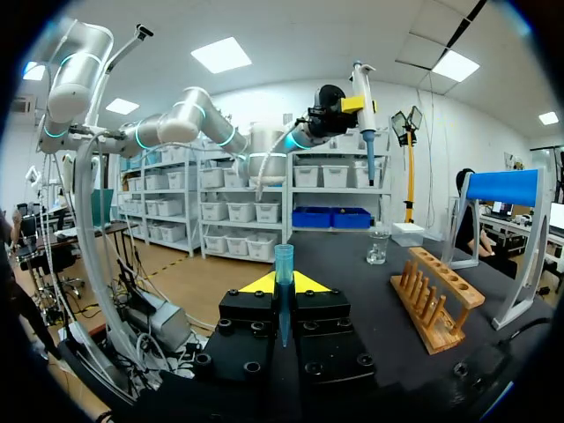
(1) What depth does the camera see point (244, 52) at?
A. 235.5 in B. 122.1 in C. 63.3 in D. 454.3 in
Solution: C. 63.3 in
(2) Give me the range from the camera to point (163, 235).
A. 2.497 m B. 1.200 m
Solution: A. 2.497 m
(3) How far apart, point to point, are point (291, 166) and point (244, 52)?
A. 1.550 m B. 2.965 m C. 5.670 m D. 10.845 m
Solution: A. 1.550 m
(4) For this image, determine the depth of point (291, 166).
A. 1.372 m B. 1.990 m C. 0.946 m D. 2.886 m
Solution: B. 1.990 m
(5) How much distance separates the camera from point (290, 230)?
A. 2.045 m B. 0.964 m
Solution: A. 2.045 m
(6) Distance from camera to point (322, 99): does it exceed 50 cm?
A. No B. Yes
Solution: A. No
